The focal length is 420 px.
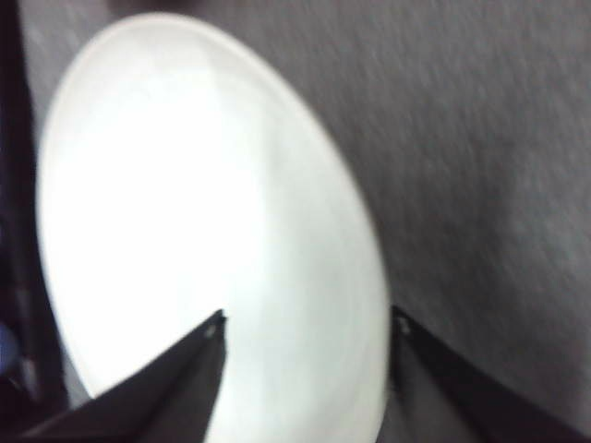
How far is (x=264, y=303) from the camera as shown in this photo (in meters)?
0.160

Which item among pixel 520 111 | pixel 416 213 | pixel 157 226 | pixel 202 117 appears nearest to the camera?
pixel 520 111

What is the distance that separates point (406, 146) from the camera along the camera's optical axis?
5.26 inches

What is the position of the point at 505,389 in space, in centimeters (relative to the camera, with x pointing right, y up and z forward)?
(3.9, -3.3, 8.3)

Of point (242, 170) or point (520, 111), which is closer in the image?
point (520, 111)

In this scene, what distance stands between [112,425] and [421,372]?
6.3 centimetres

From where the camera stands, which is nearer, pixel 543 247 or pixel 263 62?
pixel 543 247

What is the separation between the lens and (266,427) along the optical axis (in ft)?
0.546

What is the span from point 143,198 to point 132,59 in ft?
0.223

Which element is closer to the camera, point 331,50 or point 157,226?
point 331,50

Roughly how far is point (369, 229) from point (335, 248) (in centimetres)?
1.6

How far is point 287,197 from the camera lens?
0.470 ft

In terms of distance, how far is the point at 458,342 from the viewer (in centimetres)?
13.6

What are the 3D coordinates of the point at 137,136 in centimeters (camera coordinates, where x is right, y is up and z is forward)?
(-7.7, 3.8, 19.0)

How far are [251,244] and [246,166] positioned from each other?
0.030m

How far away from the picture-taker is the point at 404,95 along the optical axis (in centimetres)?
13.1

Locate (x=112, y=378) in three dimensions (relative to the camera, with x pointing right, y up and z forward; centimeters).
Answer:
(-10.6, -8.6, 22.9)

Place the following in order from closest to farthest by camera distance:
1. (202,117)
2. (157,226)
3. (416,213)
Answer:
1. (416,213)
2. (202,117)
3. (157,226)

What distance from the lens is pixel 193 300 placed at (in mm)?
198

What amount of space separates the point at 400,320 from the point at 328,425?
46 mm

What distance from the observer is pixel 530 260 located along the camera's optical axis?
120mm

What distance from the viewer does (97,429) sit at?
0.228 ft

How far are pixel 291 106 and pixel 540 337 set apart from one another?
10.5cm
